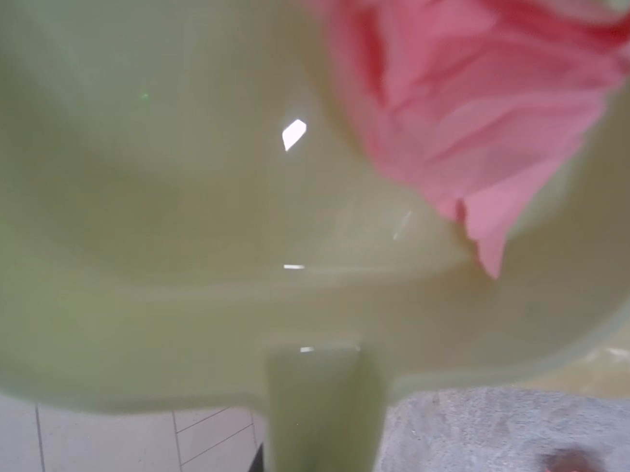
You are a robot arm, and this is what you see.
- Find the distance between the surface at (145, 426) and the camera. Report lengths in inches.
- about 13.7 inches
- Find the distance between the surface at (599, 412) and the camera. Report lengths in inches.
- about 11.3 inches
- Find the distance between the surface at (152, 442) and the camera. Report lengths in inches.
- about 13.7 inches
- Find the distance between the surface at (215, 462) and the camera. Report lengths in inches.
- about 15.8 inches
